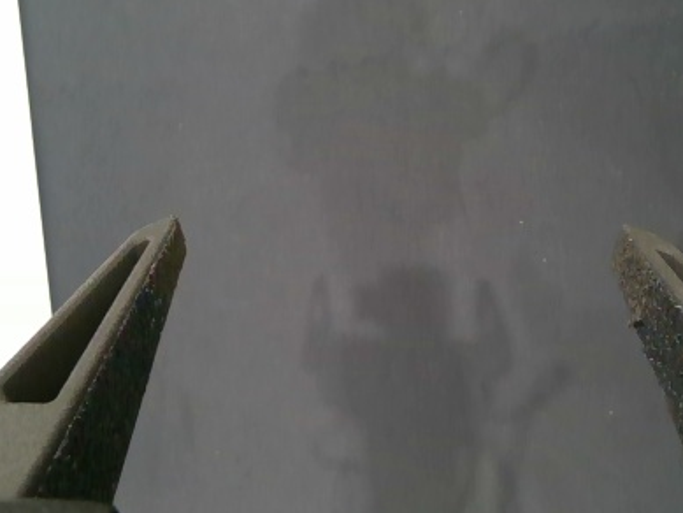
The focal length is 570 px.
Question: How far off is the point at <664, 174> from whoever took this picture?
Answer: Close to 35.0 centimetres.

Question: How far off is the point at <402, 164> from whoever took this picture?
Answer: Close to 36.8 centimetres.

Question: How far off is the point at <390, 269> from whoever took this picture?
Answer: Close to 37.0 centimetres.

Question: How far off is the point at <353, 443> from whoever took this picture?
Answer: Close to 37.4 centimetres.

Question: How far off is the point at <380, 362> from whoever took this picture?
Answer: Close to 37.1 centimetres.

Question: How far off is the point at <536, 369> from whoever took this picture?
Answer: Close to 36.0 centimetres.

